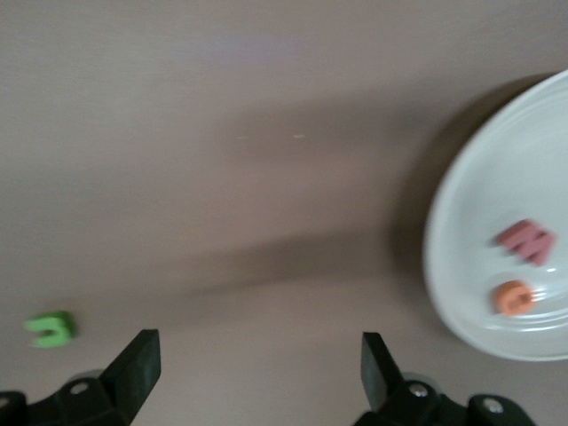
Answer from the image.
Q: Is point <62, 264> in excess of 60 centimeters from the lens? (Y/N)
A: N
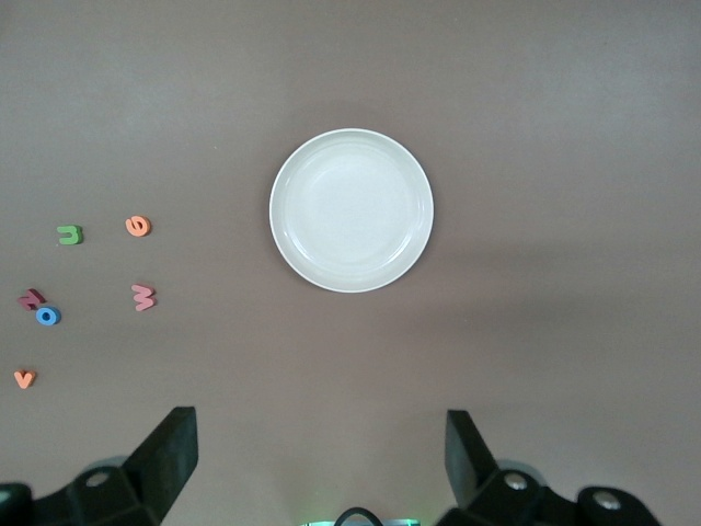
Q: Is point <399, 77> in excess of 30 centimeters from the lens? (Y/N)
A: Y
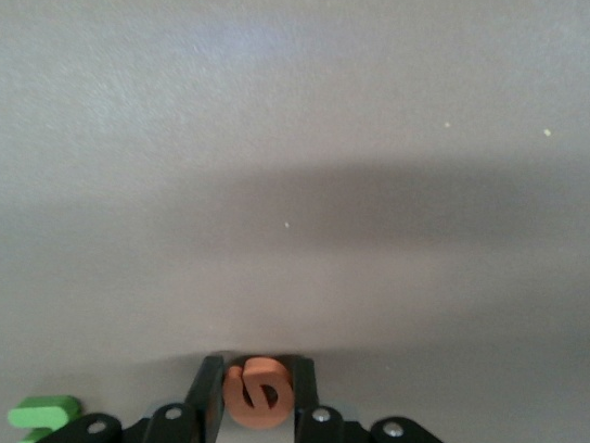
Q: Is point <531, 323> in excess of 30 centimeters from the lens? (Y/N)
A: N
